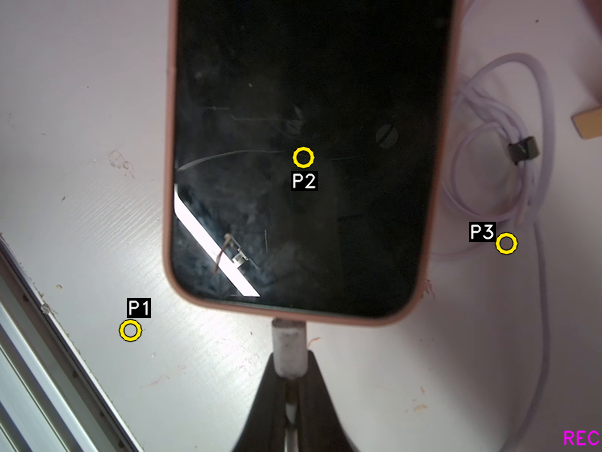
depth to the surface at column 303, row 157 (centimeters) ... 6.7
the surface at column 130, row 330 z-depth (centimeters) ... 18.4
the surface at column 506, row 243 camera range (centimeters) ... 20.2
